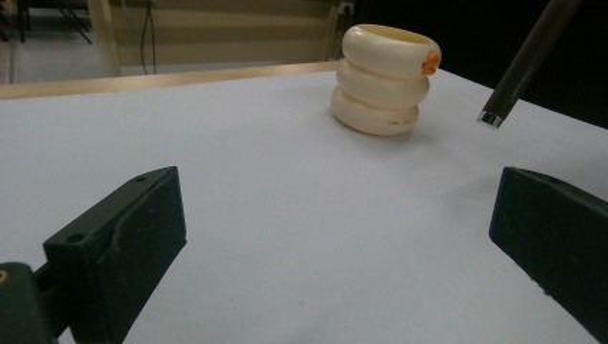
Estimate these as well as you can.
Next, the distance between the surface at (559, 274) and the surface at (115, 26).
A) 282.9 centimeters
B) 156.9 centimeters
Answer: B
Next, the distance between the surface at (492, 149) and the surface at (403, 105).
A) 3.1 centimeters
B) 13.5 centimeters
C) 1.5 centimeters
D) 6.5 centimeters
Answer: B
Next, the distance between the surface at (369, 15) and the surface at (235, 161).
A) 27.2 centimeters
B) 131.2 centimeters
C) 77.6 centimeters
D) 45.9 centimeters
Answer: B
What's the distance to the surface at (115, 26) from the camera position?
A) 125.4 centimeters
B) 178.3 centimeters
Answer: A
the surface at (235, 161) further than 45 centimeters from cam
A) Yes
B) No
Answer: B
